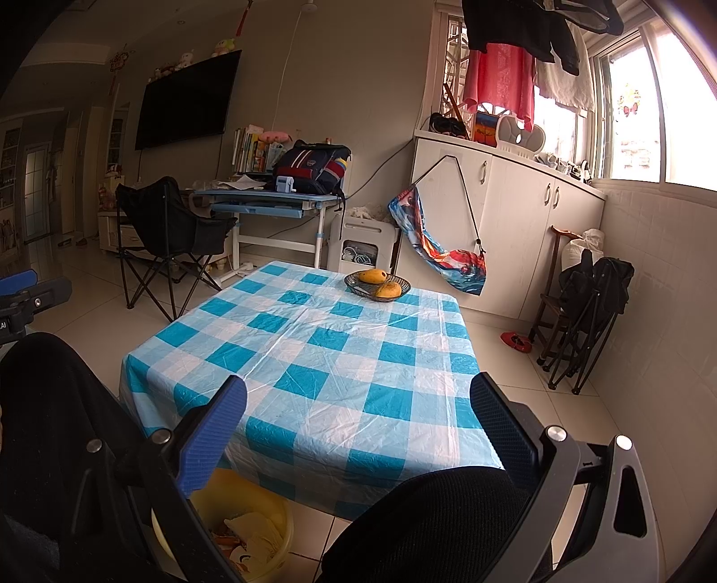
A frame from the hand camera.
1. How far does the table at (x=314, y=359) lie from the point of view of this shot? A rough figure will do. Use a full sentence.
Relative to the camera, the table at (x=314, y=359) sits at a depth of 37 cm.
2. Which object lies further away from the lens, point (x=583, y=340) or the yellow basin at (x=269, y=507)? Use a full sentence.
From the camera's viewpoint, the farther of point (x=583, y=340) and the yellow basin at (x=269, y=507) is point (x=583, y=340).
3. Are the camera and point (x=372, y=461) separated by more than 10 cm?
Yes.
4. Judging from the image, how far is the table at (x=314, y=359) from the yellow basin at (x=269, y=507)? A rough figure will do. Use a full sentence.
distance from the table at (x=314, y=359) to the yellow basin at (x=269, y=507) is roughly 31 cm
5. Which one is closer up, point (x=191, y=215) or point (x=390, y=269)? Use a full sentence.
Between point (x=191, y=215) and point (x=390, y=269), the one closer to the camera is point (x=191, y=215).
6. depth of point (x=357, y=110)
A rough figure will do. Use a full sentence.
Point (x=357, y=110) appears at a camera distance of 138 cm.
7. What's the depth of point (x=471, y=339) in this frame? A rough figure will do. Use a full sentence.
From the lens, point (x=471, y=339) is about 136 cm away.
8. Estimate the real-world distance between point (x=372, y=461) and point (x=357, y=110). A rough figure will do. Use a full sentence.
A string stretched from point (x=372, y=461) to point (x=357, y=110) would measure 174 cm.
